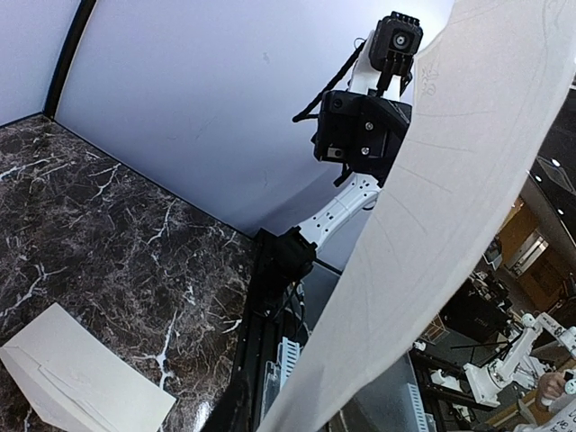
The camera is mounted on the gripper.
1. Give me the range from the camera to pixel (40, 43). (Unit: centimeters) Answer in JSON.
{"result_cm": 50.8}
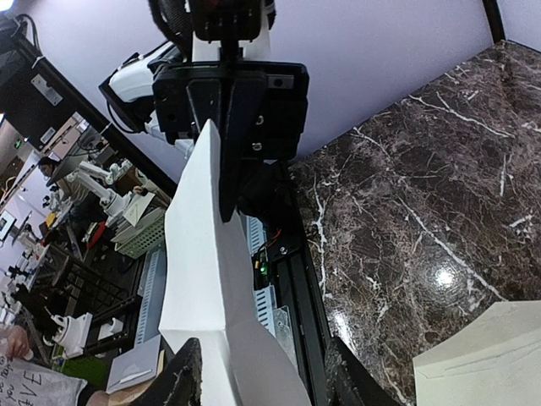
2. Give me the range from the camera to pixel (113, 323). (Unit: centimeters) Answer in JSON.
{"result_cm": 70.5}
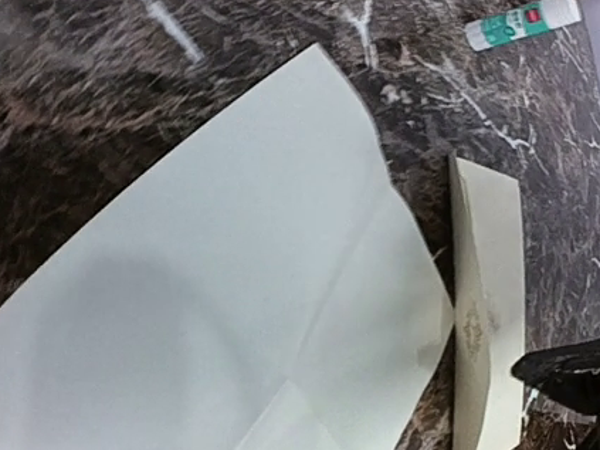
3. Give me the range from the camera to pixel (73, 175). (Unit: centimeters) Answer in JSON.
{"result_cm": 15.0}
